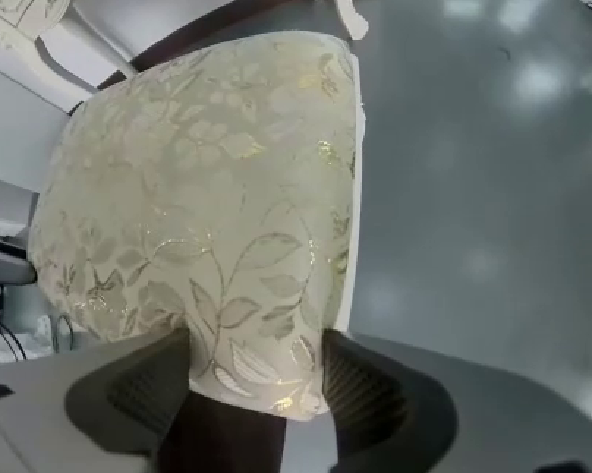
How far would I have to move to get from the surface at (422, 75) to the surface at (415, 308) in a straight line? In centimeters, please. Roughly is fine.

63 cm.

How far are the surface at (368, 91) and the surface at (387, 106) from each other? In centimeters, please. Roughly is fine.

7 cm.

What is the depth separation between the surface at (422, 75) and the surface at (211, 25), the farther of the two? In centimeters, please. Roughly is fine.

18 cm.

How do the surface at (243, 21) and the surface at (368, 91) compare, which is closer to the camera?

The surface at (368, 91).

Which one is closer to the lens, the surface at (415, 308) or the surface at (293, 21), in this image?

The surface at (415, 308).

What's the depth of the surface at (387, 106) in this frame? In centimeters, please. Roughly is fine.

53 cm.

